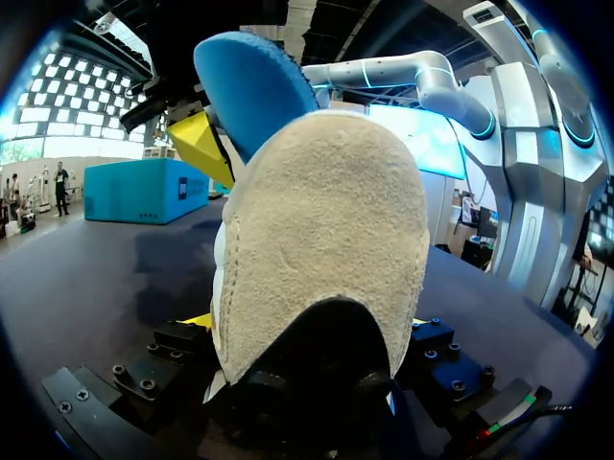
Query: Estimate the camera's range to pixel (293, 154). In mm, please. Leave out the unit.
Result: 60
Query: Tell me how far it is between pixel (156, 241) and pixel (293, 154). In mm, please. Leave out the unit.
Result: 312
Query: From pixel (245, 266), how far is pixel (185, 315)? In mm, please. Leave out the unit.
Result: 115
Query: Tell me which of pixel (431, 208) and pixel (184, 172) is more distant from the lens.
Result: pixel (431, 208)
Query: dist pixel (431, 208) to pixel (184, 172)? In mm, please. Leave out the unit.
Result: 2716
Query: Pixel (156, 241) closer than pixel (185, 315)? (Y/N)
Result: N
